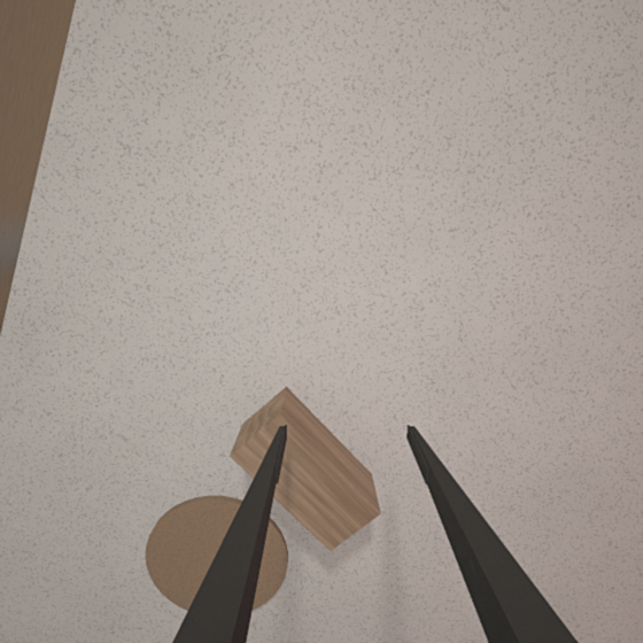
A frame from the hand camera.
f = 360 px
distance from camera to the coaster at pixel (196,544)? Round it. 25 cm
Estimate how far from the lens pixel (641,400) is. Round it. 23 cm
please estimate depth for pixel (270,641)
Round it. 27 cm
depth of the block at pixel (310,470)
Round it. 20 cm
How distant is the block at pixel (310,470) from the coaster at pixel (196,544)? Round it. 12 cm
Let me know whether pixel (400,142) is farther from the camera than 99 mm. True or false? true
